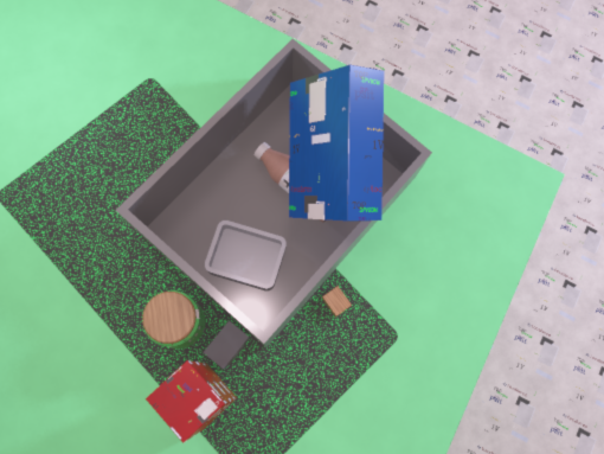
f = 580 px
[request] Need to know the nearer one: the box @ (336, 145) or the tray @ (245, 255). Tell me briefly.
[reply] The box is closest.
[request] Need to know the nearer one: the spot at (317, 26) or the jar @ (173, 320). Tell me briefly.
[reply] The jar @ (173, 320) is closest.
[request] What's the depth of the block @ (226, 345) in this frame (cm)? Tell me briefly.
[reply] Close to 91.6 cm.
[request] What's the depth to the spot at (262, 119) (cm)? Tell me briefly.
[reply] 105.3 cm, roughly.
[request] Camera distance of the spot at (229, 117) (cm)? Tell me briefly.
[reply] Somewhere near 95.0 cm.
